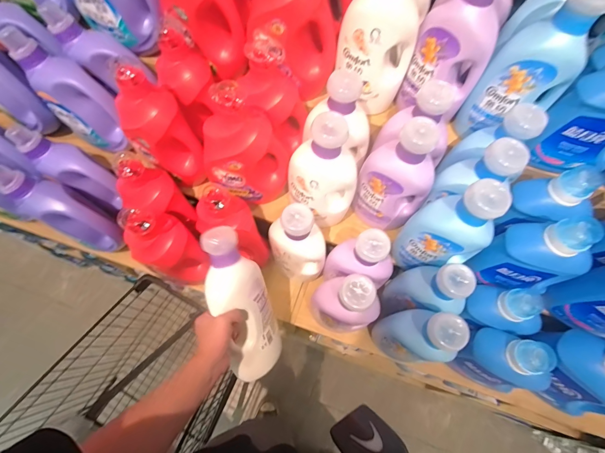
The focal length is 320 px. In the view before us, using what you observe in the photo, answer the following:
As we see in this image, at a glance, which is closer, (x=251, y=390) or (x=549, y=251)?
(x=549, y=251)

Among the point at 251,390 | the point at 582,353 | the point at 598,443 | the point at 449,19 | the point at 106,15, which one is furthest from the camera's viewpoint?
the point at 251,390

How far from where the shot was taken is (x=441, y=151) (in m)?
0.67

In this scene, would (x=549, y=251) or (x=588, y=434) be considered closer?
(x=549, y=251)

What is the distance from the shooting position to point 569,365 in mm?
646

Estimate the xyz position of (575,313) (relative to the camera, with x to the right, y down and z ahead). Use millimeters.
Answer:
(579, 185, 677)

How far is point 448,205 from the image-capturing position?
1.849ft

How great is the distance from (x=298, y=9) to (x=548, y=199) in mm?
606

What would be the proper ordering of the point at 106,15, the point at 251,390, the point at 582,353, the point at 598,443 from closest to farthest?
the point at 582,353 < the point at 106,15 < the point at 598,443 < the point at 251,390

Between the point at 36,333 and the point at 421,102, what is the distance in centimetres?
199.1

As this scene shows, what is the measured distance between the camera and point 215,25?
661mm

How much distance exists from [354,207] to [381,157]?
0.19 m

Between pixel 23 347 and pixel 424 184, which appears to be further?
pixel 23 347

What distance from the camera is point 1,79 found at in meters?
0.76

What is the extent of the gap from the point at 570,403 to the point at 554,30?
30.15 inches

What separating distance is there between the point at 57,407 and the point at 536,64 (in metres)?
1.36

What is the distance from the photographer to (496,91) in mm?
614

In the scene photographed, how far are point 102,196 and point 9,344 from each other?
1311mm

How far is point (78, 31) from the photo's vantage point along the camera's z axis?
2.347ft

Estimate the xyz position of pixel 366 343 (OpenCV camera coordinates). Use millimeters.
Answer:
(168, 305, 834)

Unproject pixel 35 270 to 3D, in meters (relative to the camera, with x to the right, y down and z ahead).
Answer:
(-1.489, 0.246, 1.780)

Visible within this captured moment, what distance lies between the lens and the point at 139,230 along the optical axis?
23.21 inches

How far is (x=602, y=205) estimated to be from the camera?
0.71 m
